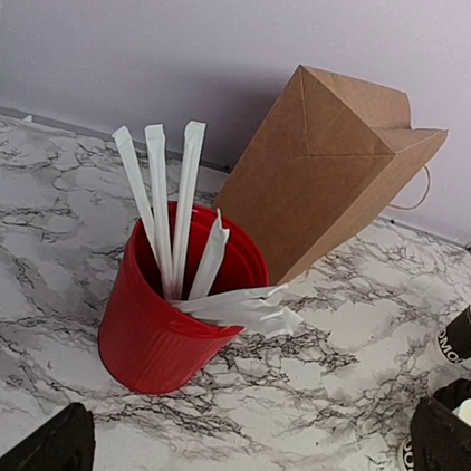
A hand reaching in from which edge of the photo is less likely to knock the red cup located at (155, 346), left or right? right
Which word, right or left, makes 'the red cup located at (155, 346) is not to the ___ of the gripper' false from the camera's view? left
